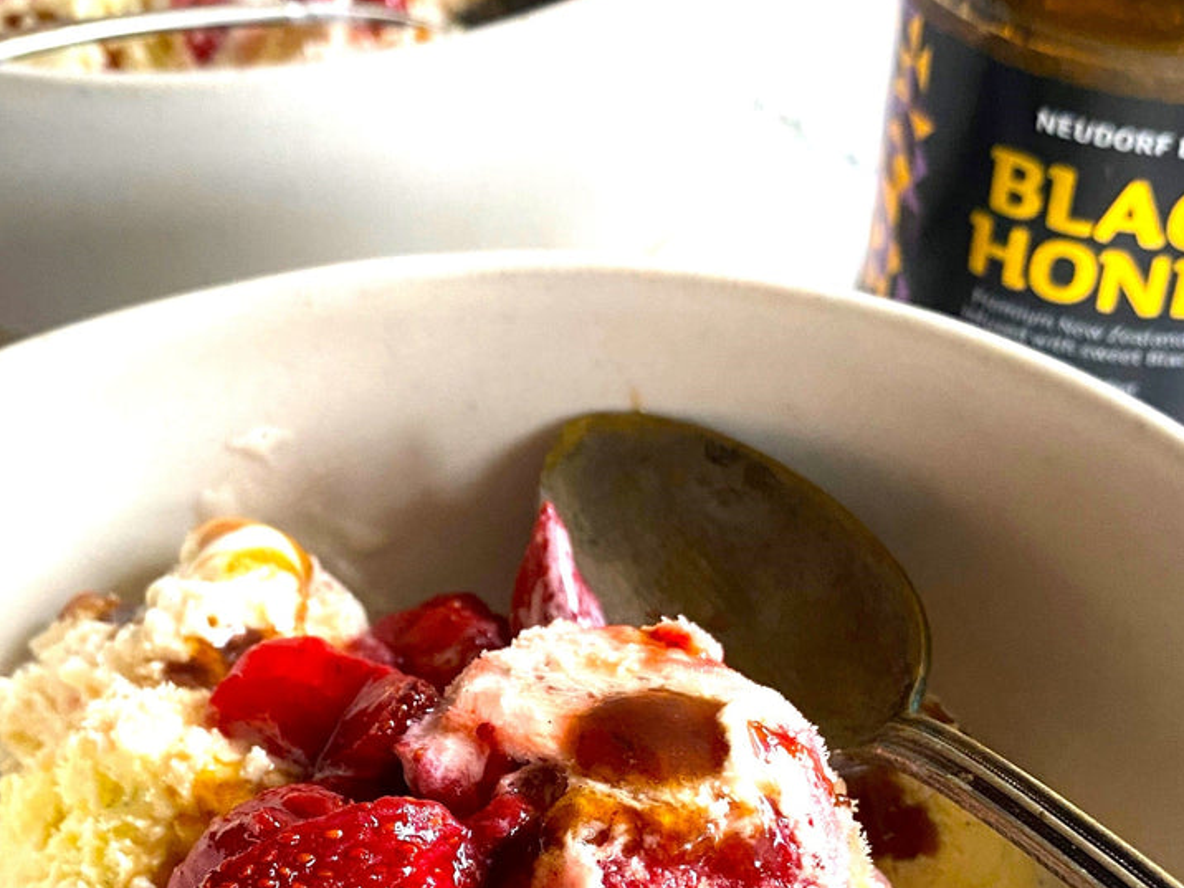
Quick check: how far is the spoon bowl located at x=738, y=548 from the black jar label located at x=1135, y=222 in centimeters?
Answer:
6.0 centimetres
